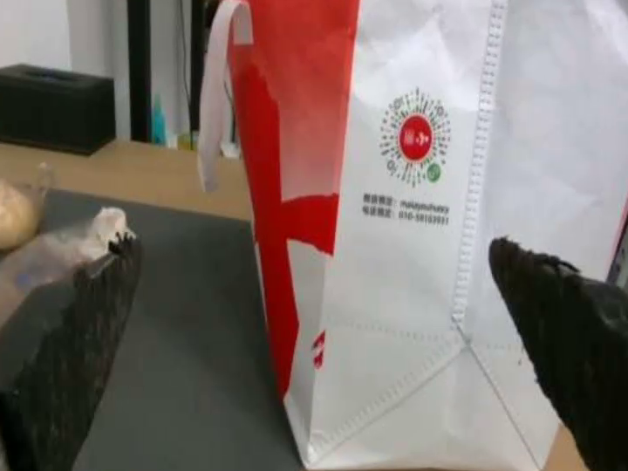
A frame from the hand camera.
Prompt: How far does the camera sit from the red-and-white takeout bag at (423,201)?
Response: 10.9 in

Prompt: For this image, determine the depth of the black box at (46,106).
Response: 29.2 in

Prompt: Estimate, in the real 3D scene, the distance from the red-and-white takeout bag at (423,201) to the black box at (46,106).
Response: 29.2 in

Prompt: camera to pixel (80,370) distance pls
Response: 3.3 in

